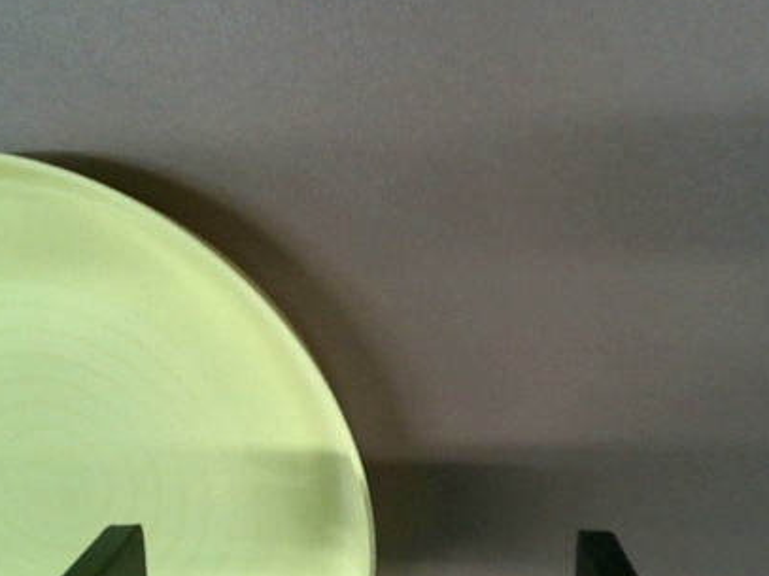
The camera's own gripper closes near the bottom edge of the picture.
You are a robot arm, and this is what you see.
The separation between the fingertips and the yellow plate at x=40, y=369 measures 0.10 meters.
